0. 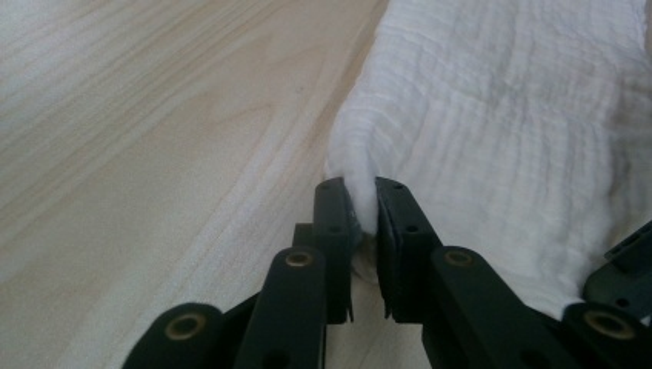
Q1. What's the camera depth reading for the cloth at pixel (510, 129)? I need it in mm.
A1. 131

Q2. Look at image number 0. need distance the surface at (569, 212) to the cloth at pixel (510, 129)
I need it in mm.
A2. 38

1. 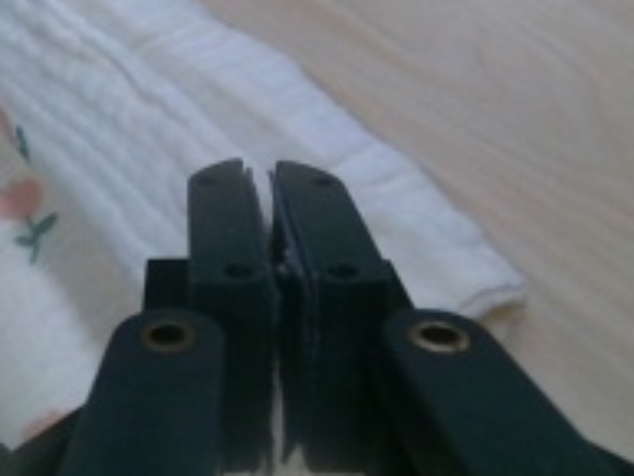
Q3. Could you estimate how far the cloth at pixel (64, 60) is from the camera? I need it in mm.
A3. 193

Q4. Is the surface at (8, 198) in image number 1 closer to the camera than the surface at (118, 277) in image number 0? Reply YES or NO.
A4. NO

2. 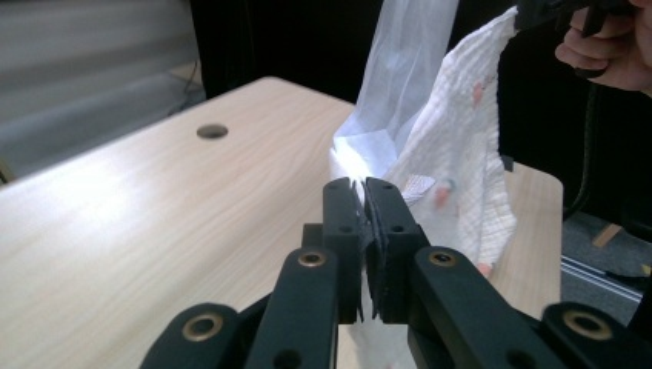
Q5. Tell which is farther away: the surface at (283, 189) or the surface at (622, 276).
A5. surface at (622, 276)

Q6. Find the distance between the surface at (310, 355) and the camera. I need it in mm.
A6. 48

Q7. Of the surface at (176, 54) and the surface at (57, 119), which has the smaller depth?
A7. surface at (57, 119)

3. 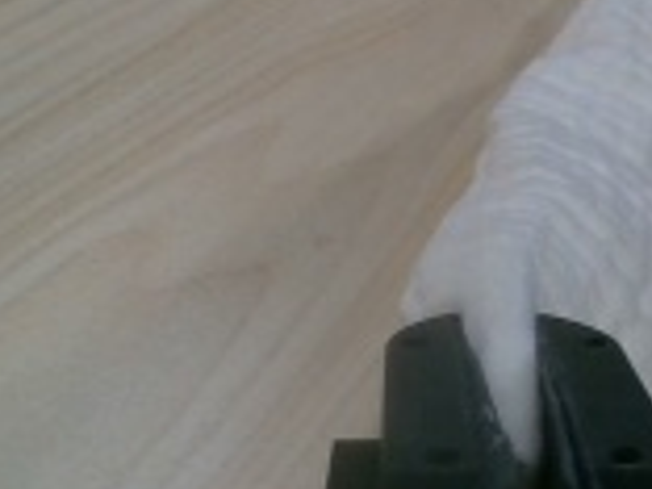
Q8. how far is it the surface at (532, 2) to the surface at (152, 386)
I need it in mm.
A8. 154

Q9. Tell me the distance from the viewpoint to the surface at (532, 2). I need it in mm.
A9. 250

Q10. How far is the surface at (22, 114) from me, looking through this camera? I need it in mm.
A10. 187

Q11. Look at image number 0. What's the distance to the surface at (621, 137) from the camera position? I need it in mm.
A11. 145

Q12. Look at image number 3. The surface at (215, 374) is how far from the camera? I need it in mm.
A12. 163

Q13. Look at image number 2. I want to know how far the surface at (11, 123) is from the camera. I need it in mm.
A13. 1210

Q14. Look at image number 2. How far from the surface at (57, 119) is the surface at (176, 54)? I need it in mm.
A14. 614

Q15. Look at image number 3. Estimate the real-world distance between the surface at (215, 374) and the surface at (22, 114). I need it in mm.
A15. 67

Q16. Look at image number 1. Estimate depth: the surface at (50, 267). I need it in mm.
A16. 190

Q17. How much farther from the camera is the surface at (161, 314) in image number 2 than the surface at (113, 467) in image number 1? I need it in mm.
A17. 243

